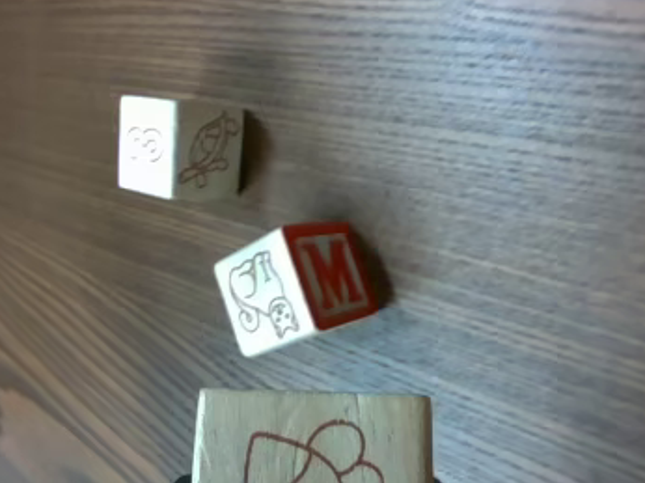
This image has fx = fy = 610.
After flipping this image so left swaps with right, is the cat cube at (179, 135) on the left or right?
right
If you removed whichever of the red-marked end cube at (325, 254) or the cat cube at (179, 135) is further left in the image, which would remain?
the red-marked end cube
